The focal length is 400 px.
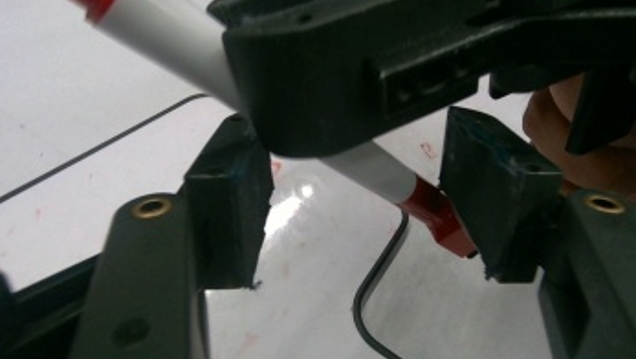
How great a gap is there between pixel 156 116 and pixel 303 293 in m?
0.14

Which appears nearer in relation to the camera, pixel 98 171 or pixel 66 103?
pixel 98 171

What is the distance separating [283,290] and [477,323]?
0.09 meters

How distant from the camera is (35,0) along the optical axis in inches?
12.64

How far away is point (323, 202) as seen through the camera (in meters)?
0.22

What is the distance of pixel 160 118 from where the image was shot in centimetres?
24.3

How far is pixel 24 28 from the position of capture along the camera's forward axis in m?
0.29

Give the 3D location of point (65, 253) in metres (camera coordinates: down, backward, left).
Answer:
(0.032, -0.176, 0.109)

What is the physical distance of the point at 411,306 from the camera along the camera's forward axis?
18.6 centimetres

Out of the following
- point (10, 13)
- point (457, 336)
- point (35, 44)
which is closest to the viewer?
point (457, 336)

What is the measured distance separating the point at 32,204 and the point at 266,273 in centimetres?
11.4

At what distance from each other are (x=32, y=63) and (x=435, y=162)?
0.27m

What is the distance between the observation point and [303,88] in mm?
52

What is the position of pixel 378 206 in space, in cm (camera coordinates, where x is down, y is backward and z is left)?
(1.5, -22.0, -3.4)

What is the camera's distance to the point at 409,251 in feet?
0.68

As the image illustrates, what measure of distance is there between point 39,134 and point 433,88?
0.24 meters

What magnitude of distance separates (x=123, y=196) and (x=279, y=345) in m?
0.11

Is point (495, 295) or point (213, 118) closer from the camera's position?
point (495, 295)

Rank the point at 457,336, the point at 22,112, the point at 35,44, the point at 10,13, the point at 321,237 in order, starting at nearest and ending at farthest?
the point at 457,336, the point at 321,237, the point at 22,112, the point at 35,44, the point at 10,13

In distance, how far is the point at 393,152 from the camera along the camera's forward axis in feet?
0.85

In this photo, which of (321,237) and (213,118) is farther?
(213,118)

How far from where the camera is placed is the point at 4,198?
19.1 centimetres

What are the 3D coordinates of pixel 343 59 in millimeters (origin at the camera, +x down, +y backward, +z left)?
(-16, -51, -3)
